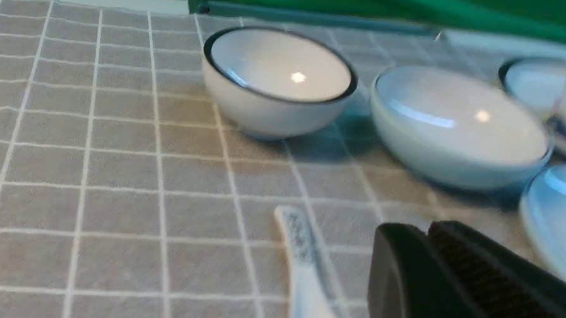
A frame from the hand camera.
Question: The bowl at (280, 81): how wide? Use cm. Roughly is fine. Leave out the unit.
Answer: 11

